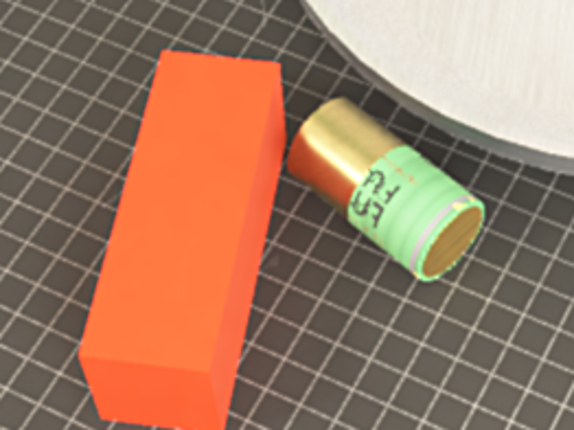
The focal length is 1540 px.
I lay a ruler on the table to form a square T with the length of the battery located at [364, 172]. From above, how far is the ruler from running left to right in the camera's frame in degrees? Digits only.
39

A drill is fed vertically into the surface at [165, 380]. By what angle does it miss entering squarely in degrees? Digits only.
90

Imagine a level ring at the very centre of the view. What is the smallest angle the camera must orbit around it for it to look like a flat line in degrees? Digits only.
56

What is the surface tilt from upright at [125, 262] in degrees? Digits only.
90

